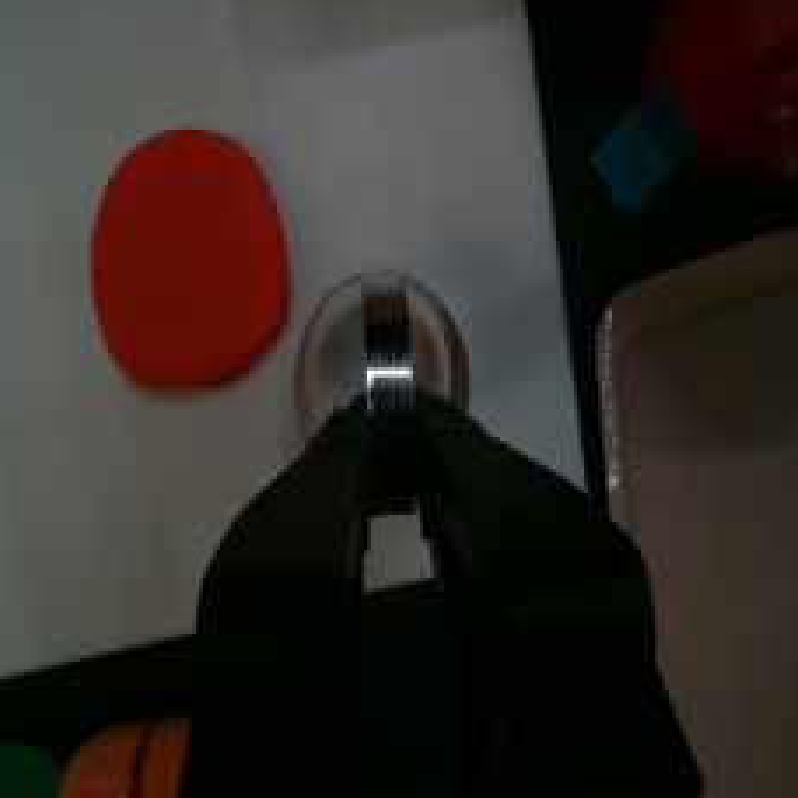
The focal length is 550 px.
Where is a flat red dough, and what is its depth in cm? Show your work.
Position in the image: (194, 257)
Edge pixels: (92, 260), (285, 260)
Apparent size = 285 - 92 = 193 px
True size: about 7.9 cm
Distance = focal length * true size / apparent size = 550 * 7.9 / 193 = 22.5 cm
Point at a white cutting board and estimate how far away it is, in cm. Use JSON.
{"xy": [369, 82], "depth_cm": 21.7}
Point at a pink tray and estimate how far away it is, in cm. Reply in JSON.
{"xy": [715, 397], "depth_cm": 23.6}
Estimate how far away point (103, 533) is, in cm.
23.5
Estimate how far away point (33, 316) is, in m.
0.229
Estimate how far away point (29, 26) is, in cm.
22.2
